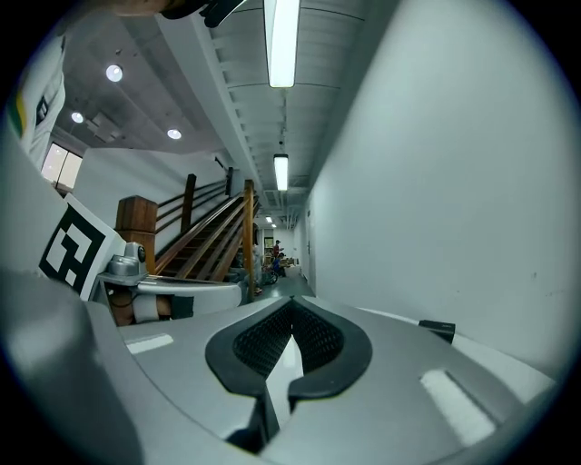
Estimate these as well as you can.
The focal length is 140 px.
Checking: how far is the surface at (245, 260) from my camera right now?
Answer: 2375mm
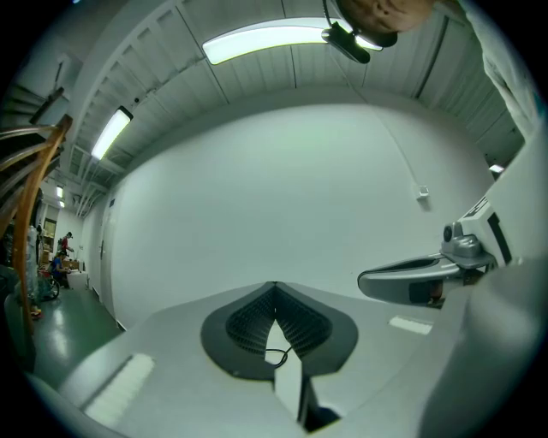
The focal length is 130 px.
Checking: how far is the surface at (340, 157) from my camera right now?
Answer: 675mm
